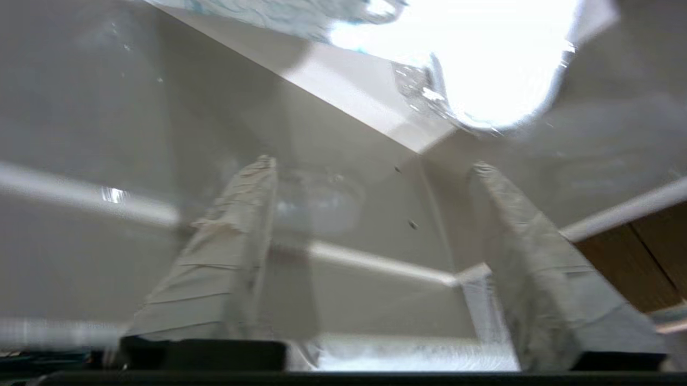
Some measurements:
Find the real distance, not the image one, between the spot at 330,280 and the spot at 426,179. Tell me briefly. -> roughly 195 mm
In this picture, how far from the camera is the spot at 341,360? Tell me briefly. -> Roughly 212 mm.
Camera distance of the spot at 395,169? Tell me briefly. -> Maybe 352 mm.
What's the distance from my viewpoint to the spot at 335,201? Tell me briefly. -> Roughly 270 mm.
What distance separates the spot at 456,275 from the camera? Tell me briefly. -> It's 336 mm away.
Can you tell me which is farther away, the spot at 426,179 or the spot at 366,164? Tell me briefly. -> The spot at 426,179 is more distant.
